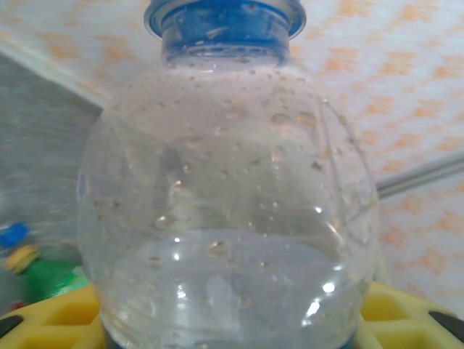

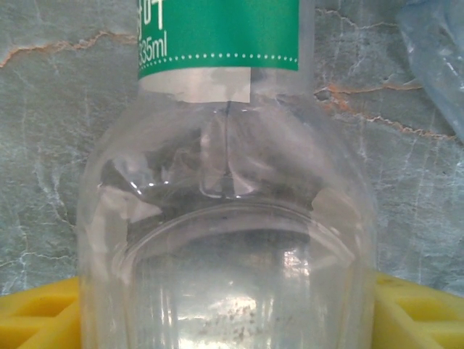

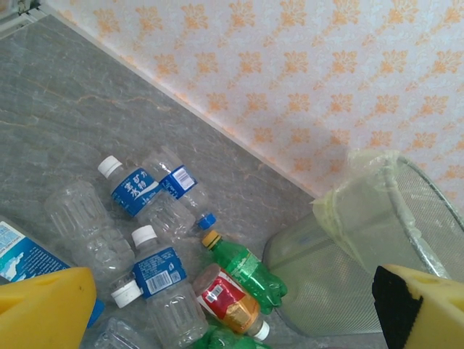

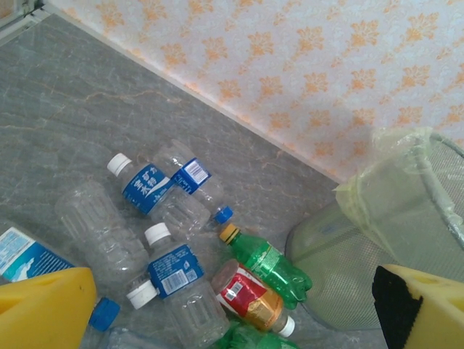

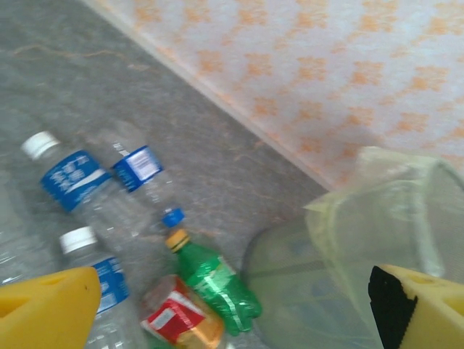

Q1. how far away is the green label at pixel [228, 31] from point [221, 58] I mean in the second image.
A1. about 0.7 cm

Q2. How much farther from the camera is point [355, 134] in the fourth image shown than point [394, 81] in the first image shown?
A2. 17.7 cm

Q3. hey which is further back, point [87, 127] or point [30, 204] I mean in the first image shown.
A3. point [87, 127]

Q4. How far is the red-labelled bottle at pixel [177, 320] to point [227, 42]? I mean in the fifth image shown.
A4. about 44.5 cm

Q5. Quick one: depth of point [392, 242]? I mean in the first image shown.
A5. about 71.2 cm

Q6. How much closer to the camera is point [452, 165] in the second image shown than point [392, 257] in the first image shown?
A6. 59.4 cm

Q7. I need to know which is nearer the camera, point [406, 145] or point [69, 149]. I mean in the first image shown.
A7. point [69, 149]

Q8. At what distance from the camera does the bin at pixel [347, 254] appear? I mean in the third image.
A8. about 40.4 cm

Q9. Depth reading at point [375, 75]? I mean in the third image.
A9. about 58.1 cm

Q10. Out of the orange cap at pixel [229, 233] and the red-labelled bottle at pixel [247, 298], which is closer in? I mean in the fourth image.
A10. the red-labelled bottle

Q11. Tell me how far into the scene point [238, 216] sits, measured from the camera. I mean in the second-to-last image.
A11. about 52.2 cm

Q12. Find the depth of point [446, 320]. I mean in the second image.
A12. about 6.2 cm

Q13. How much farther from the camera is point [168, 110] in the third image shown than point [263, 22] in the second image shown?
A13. 54.2 cm

